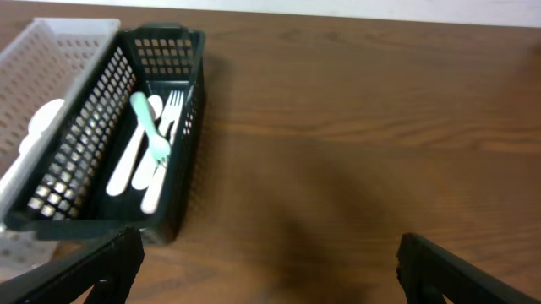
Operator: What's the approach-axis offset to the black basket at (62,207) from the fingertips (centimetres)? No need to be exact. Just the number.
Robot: 15
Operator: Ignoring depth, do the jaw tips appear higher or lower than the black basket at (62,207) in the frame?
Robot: lower
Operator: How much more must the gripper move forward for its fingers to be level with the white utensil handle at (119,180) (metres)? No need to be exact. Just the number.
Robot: 0.21
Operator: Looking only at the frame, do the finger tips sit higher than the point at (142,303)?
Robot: yes
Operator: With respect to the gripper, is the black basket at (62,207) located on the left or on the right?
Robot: left
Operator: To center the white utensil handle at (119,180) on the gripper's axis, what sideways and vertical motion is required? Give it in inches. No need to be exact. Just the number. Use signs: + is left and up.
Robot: (7, -4)
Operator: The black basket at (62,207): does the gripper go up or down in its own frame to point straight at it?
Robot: down
